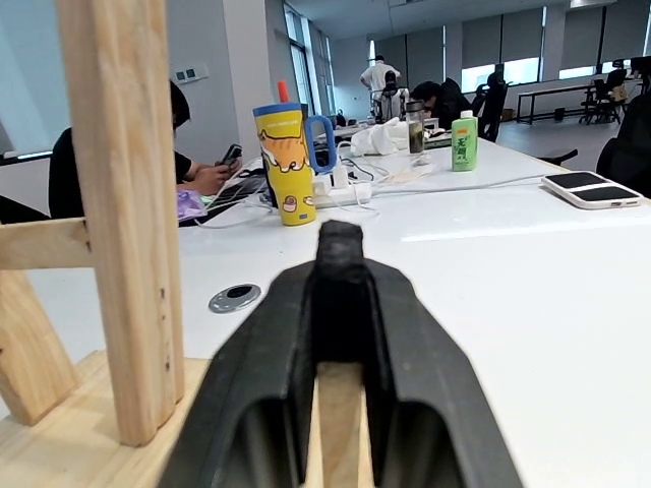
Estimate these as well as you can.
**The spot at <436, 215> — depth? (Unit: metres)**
0.522 m

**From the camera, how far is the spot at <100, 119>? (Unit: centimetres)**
11.6 cm

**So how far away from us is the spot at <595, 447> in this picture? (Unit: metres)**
0.155 m

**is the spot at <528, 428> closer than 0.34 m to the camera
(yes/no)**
yes

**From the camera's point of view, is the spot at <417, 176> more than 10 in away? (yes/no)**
yes

